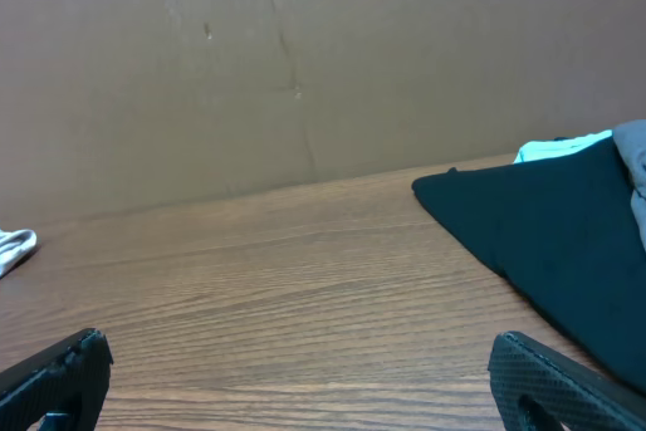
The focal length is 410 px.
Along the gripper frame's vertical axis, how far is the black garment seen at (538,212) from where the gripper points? Down by 4 inches
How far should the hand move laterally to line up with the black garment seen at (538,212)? Right by 9 inches
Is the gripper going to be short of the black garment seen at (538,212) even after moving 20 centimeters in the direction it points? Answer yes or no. Yes
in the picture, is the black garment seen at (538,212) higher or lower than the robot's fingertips Higher
